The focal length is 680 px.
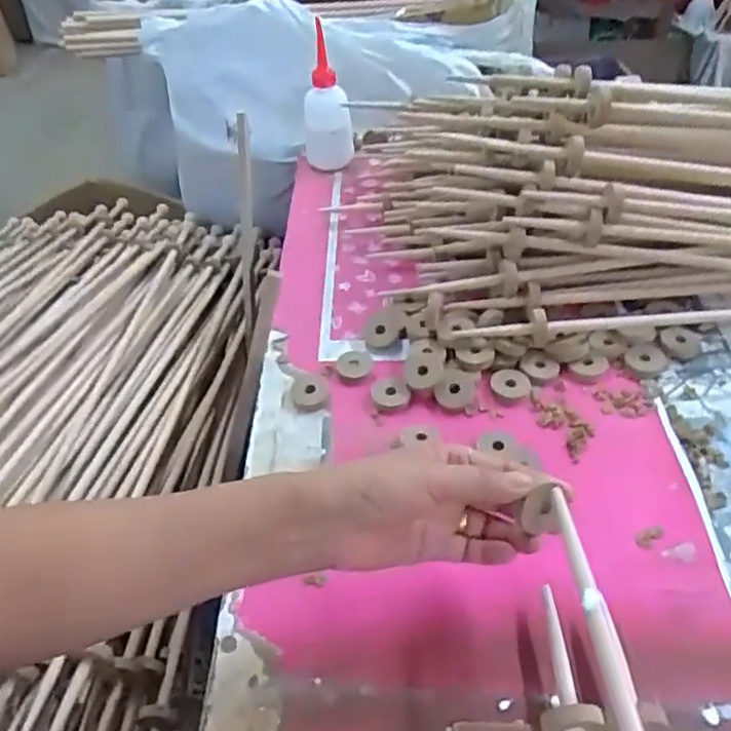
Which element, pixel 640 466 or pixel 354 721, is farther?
pixel 640 466

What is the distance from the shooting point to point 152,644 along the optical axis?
618 mm

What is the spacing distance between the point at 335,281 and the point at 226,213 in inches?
15.26

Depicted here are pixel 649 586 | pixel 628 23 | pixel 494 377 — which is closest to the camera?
pixel 649 586

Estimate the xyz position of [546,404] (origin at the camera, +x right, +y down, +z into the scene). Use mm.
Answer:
(156, 33, 587)

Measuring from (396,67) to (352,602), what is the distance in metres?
0.729

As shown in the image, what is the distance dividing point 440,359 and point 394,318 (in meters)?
0.077

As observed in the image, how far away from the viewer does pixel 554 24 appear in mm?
2088

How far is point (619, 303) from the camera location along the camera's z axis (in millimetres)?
643

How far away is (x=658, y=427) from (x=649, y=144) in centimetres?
26.8

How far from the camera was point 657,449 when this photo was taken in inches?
21.76

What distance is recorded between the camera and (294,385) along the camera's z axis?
0.618 metres

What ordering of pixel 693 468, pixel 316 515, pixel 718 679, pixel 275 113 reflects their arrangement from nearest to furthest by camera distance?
pixel 316 515 < pixel 718 679 < pixel 693 468 < pixel 275 113

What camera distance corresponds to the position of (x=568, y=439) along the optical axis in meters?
0.559

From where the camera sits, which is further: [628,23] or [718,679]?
[628,23]

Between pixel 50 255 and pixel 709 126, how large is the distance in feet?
2.951

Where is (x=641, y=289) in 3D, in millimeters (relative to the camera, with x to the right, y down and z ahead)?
(257, -71, 638)

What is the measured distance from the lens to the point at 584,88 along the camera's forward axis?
2.087 feet

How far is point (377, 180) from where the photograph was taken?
82.6cm

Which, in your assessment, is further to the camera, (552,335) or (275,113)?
(275,113)

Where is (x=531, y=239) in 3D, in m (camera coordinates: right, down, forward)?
(0.151, -0.114, 0.623)

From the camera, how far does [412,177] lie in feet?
2.526

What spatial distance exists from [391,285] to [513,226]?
5.76 inches
